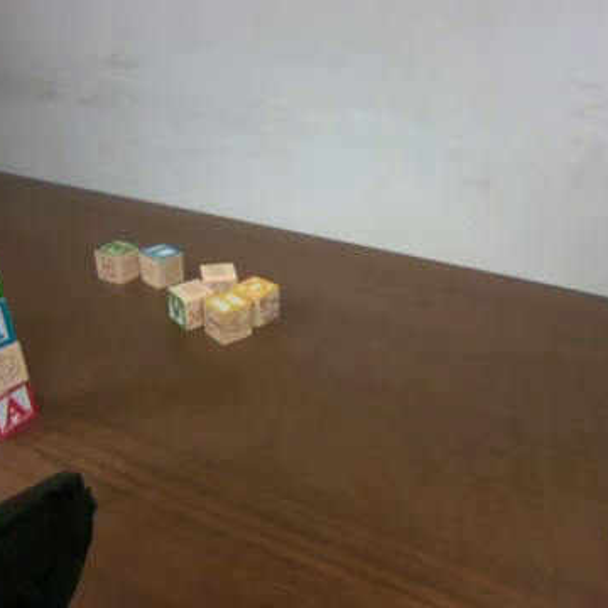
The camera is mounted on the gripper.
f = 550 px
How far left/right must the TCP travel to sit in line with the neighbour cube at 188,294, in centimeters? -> left by 13.6 centimeters
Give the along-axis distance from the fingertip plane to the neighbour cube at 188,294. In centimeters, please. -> 34.3 centimeters
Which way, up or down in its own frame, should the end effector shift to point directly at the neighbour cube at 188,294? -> down
